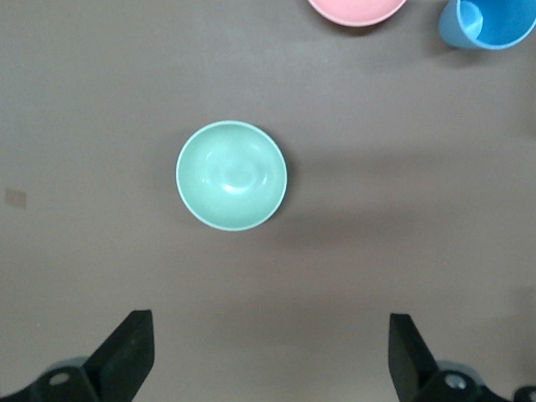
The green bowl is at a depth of 0.535 m.
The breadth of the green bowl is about 0.137 m.
